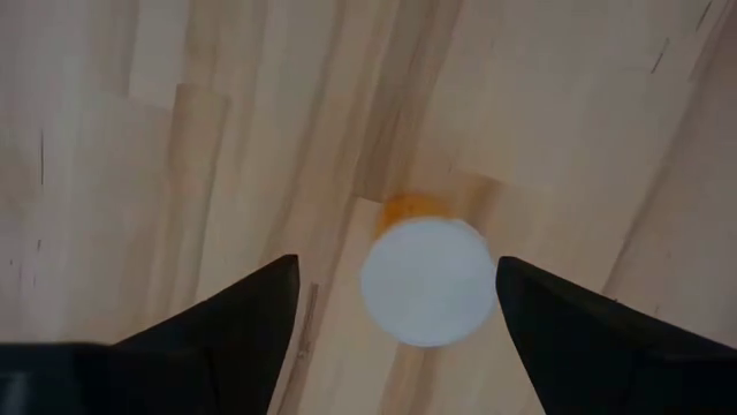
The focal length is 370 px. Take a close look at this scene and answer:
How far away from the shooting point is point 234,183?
18.4cm

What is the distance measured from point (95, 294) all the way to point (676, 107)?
1.008ft

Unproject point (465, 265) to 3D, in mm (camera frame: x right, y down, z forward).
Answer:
(31, 18, 121)

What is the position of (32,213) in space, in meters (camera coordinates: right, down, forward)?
(-0.175, 0.001, 0.191)

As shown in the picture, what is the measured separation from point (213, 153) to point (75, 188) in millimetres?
75

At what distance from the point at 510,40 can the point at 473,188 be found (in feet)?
0.224

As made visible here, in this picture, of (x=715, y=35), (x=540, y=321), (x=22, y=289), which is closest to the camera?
(x=540, y=321)

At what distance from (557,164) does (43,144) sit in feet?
0.826

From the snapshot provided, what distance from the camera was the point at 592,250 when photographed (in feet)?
0.618

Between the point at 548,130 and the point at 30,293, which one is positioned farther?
the point at 30,293

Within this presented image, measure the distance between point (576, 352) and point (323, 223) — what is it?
5.23 inches

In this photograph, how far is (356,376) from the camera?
0.209 metres

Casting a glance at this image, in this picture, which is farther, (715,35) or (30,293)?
(30,293)

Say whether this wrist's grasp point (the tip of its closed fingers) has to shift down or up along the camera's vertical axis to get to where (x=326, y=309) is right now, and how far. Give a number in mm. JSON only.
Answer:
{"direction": "down", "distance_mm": 33}

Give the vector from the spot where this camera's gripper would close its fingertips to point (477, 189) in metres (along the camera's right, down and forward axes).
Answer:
(0.042, -0.030, 0.073)

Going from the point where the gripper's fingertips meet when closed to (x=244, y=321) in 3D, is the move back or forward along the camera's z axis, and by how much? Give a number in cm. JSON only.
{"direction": "back", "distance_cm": 4.1}

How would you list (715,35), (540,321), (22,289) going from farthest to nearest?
(22,289), (715,35), (540,321)

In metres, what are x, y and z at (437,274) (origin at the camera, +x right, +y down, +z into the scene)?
(0.022, 0.021, 0.122)

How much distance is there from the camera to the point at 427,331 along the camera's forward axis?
126mm

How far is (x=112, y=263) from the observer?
0.642 ft

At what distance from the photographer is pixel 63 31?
0.558ft

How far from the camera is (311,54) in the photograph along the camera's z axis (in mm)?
170

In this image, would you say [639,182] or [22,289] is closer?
[639,182]

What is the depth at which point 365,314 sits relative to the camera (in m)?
0.199

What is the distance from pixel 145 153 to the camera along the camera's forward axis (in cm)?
18.2

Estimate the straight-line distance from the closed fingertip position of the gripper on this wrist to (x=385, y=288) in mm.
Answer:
17

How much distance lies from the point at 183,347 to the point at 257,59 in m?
0.148
